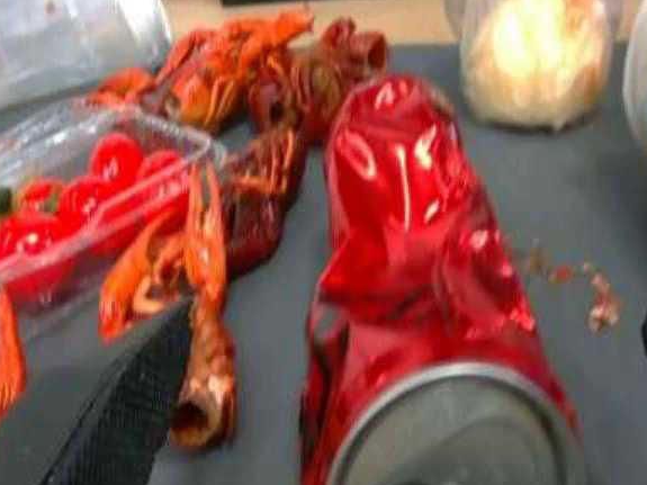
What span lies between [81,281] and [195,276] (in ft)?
0.21

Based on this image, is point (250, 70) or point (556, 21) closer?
point (556, 21)

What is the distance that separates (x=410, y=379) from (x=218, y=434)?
3.36 inches

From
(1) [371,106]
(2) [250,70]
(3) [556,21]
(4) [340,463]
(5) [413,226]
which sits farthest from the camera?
(2) [250,70]

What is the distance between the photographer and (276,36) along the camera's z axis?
35.9cm

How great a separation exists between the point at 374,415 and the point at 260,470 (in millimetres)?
68

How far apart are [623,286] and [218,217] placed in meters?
0.15

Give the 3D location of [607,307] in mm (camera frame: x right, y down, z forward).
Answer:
(98, 17, 178)

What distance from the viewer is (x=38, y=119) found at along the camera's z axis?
399 mm

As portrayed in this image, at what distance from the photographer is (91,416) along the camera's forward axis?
8.5 cm

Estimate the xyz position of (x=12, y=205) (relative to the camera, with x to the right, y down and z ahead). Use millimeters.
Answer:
(-130, -11, 244)

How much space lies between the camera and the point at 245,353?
20.0cm

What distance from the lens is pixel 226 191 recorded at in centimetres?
24.0

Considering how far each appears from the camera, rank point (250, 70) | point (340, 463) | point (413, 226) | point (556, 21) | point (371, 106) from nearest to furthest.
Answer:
point (340, 463), point (413, 226), point (371, 106), point (556, 21), point (250, 70)

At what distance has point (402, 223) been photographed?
0.521ft

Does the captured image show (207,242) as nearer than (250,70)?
Yes

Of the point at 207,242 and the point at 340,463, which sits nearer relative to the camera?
the point at 340,463

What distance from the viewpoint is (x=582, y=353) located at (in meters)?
0.17

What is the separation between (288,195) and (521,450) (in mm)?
170

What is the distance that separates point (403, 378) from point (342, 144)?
0.09m

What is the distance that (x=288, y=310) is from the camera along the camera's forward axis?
21.3 centimetres

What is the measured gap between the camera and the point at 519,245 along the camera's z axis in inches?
8.41

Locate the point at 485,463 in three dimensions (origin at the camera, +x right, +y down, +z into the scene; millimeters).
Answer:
(33, 33, 105)
